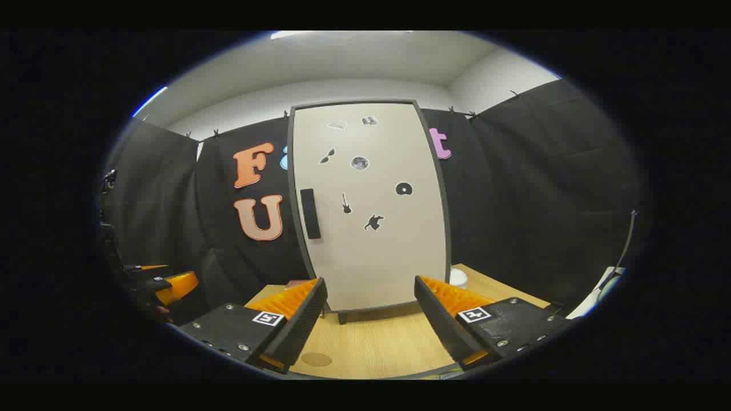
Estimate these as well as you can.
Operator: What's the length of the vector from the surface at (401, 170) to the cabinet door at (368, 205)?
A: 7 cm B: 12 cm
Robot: B
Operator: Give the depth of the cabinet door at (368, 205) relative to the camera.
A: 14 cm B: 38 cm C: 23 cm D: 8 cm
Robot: B
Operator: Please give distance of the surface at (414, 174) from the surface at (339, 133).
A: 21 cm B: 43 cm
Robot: A
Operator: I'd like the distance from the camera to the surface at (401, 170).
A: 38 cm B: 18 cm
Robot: A
